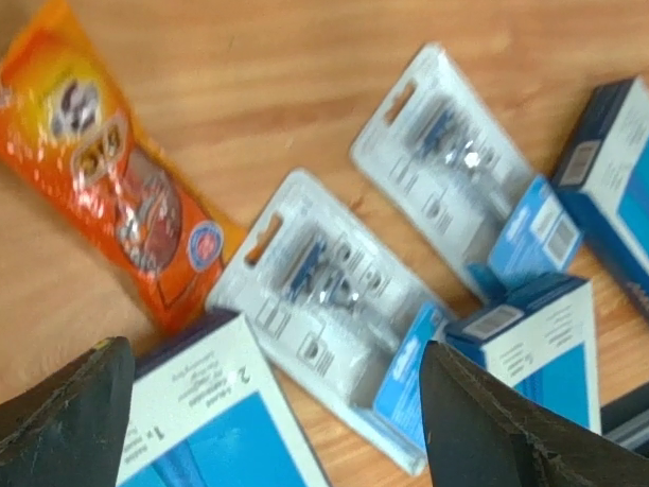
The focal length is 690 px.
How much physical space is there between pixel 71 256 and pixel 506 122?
12.54 inches

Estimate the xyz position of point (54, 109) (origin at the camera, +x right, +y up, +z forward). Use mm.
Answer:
(-117, 58, 292)

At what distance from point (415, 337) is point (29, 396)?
0.346 m

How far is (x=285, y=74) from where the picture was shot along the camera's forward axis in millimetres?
404

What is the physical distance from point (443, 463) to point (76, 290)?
259mm

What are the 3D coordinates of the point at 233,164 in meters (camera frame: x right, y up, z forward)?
(-0.051, 0.044, 0.385)

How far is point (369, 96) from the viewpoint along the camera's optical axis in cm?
43.7

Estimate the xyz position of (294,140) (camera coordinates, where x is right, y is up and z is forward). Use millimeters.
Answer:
(-19, 60, 407)

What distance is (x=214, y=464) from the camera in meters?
0.341

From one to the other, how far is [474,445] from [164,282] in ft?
0.845

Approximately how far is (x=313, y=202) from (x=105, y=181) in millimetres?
135

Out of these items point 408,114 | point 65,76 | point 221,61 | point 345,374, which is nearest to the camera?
point 65,76

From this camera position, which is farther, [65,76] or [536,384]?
[536,384]

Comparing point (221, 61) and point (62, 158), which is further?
point (221, 61)

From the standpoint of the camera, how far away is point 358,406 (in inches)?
16.45

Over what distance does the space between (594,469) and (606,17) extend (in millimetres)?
558

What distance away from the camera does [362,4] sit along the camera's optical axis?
43.4 cm

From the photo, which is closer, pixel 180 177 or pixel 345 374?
pixel 180 177

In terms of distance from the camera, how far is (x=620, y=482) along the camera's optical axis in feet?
0.250

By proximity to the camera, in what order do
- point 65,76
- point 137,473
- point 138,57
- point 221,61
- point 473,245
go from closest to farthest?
1. point 65,76
2. point 137,473
3. point 138,57
4. point 221,61
5. point 473,245

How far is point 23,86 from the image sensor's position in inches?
11.11

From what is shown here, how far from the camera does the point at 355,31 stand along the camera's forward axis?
16.98 inches

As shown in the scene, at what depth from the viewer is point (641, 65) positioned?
0.589 m
